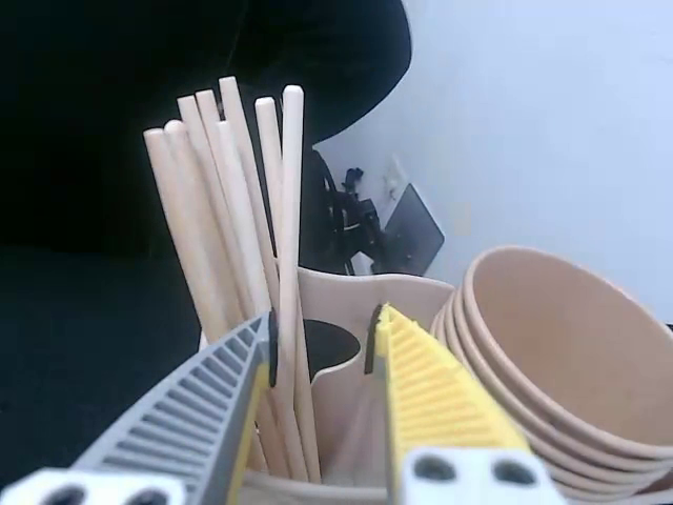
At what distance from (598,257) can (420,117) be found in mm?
546

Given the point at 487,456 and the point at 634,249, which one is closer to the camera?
the point at 487,456

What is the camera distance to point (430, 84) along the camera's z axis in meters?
1.024

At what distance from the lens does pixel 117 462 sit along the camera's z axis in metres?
0.076

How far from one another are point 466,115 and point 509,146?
14.5 cm

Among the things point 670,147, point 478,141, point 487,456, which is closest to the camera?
point 487,456

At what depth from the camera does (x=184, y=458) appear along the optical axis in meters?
0.079

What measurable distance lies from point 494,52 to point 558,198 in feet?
1.066

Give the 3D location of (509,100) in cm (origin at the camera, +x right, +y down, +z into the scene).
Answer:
(30.9, -24.3, 80.2)

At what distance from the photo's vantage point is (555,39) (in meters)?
0.727

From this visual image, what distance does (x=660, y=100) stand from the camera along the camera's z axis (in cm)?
56.3

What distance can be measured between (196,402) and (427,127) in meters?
0.998

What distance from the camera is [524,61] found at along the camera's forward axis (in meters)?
0.781

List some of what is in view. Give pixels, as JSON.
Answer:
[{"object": "upright chopstick", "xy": [289, 210]}, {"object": "basket", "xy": [342, 422]}]

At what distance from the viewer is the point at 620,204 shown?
0.594m

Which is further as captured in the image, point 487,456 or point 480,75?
point 480,75

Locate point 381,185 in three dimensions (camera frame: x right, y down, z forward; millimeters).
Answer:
(139, -148, 1170)

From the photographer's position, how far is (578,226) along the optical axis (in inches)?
25.38
